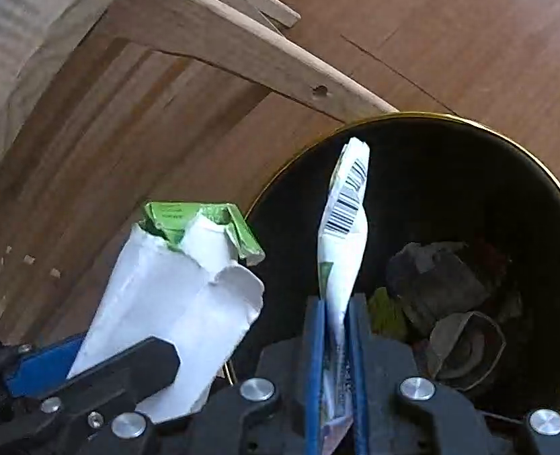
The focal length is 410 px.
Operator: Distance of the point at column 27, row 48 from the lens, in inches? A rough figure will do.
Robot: 7 inches
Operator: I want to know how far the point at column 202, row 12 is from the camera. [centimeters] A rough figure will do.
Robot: 26 centimeters
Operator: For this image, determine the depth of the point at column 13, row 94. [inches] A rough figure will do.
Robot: 7 inches
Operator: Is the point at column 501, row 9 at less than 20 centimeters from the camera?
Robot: no
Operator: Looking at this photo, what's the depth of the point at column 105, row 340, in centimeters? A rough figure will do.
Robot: 14 centimeters
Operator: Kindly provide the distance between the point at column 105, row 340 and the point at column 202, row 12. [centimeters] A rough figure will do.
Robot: 23 centimeters
